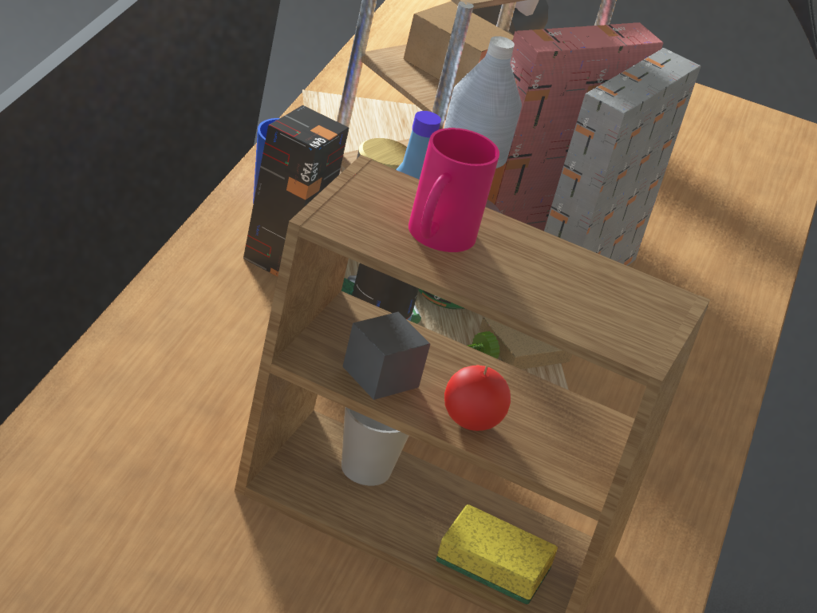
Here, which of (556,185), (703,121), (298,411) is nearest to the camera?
(298,411)

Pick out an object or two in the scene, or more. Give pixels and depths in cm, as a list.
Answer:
- cube (385,355): 175.0 cm
- mug (453,189): 167.9 cm

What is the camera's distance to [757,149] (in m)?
2.792

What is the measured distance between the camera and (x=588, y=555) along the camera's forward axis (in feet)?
5.722

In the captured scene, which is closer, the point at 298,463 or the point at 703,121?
the point at 298,463

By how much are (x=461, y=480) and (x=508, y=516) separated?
0.069m

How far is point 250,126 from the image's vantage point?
3215 millimetres

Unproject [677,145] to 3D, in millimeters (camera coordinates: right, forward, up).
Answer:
(412, 2747, 246)

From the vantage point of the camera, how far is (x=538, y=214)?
2.391 metres

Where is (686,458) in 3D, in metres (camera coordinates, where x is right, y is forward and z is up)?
(0.326, 2.108, -0.178)

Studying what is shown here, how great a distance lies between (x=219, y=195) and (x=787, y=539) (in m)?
1.435

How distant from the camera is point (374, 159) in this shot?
2.301 meters

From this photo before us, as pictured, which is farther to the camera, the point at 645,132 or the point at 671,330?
the point at 645,132

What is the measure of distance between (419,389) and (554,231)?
0.502 metres

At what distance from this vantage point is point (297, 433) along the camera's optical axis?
1979mm

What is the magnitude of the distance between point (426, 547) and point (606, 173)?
1.835ft

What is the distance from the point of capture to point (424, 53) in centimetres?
238.8

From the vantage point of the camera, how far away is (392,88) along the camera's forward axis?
2.703 meters
